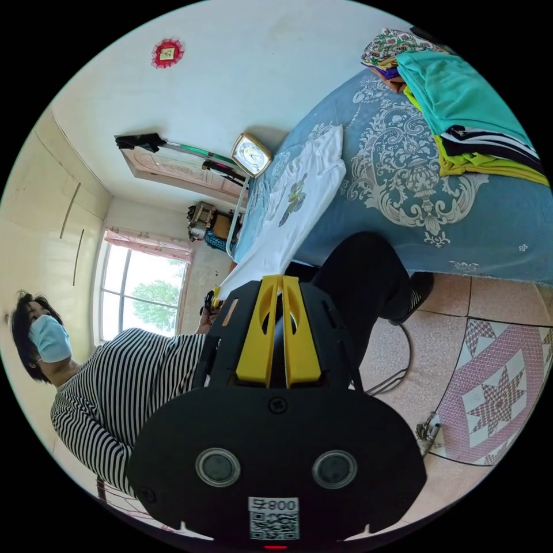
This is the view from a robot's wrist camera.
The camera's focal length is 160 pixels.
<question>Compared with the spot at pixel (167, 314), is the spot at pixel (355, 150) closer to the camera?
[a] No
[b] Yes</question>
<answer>b</answer>
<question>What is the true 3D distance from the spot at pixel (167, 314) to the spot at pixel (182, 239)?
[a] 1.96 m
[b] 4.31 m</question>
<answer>a</answer>
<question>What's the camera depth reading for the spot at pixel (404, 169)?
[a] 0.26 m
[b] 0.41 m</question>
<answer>a</answer>
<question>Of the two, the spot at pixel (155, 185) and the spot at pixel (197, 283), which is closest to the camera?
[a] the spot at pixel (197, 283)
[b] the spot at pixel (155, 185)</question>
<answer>b</answer>
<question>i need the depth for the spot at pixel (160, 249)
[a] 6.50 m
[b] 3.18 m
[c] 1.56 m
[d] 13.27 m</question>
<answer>b</answer>
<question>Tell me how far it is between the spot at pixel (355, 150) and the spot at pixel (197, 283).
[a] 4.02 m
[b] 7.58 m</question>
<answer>a</answer>
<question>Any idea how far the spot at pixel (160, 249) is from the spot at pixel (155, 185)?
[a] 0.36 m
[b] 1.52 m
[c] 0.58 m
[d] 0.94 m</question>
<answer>b</answer>
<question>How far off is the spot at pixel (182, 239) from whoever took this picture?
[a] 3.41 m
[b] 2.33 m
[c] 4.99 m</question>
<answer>a</answer>
